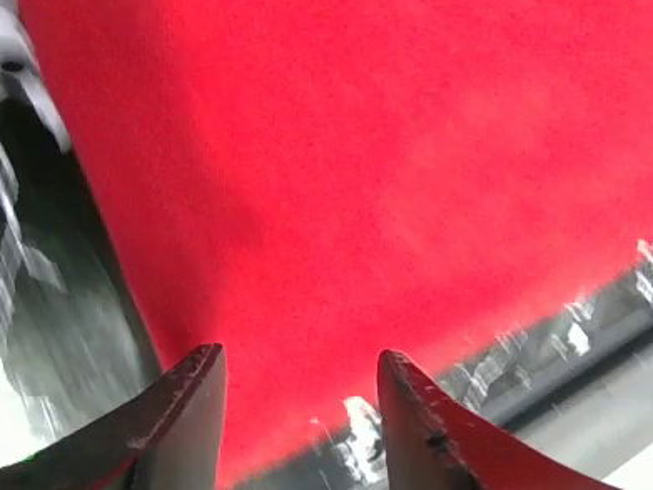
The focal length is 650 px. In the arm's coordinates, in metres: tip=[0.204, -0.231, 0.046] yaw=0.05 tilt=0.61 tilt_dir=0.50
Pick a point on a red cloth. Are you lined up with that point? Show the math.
Red cloth: at (379, 112)
Where the gripper would land if it went straight down: (258, 318)
Gap right in the image ≈ 0.030 m
Gap up in the image ≈ 0.049 m
Image right, in the arm's axes = (cos(yaw), sin(yaw)) = (cos(0.05), sin(0.05)) = (0.999, 0.050)
Image up, in the arm's axes = (-sin(yaw), cos(yaw)) = (-0.050, 0.999)
Move = gap right × image right + gap up × image up = 0.030 × (0.999, 0.050) + 0.049 × (-0.050, 0.999) = (0.028, 0.050) m
Target = tip + move = (0.204, -0.231) + (0.028, 0.050) = (0.232, -0.181) m
Length of the move = √(0.028² + 0.050²) = 0.057 m
Lined up (within 0.02 m)? 0.057 ≥ 0.02, so no
